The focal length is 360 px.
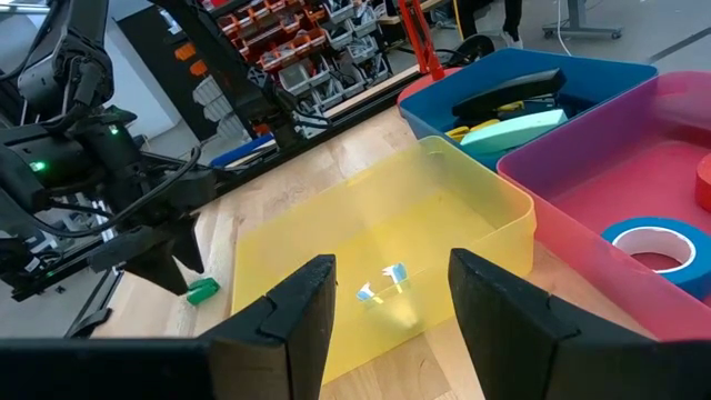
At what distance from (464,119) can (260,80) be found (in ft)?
1.180

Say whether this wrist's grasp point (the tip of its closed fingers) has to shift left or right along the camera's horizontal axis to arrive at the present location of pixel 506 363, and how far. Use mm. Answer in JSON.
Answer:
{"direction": "right", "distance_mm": 20}

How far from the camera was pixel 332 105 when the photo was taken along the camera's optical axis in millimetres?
2227

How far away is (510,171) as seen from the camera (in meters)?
0.319

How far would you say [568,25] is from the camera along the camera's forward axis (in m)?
2.925

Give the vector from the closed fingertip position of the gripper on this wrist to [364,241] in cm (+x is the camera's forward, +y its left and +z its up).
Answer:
(30.5, 0.1, -2.5)

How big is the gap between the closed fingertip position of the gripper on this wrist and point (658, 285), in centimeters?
16.4

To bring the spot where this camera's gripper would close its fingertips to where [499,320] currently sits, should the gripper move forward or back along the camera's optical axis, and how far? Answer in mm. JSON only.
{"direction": "back", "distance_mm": 34}

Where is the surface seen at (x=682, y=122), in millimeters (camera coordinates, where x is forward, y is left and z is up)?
(321, -293, 73)

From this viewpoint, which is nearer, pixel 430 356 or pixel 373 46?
pixel 430 356

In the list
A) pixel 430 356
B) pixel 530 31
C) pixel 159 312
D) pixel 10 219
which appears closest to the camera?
pixel 430 356

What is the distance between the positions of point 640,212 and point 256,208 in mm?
513

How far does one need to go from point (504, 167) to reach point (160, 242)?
345 millimetres

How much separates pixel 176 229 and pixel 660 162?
1.637ft

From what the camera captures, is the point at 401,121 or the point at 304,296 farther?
the point at 401,121

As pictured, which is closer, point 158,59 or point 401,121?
point 401,121

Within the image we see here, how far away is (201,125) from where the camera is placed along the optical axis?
13.292 feet

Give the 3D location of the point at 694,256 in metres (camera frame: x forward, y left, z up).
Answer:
(0.219, -0.208, -0.032)

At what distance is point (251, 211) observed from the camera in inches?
23.81

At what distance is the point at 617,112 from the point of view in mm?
320

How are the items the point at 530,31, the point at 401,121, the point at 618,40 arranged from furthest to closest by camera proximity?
the point at 530,31 > the point at 618,40 > the point at 401,121

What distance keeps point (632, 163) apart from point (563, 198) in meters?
0.071

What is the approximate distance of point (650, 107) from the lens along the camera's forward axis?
12.79 inches

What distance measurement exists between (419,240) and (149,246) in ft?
0.877

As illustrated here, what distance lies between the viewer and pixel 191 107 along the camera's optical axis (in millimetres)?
3968

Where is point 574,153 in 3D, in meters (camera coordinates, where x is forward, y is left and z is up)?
(0.326, -0.199, 0.045)

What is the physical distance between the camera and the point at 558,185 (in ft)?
1.103
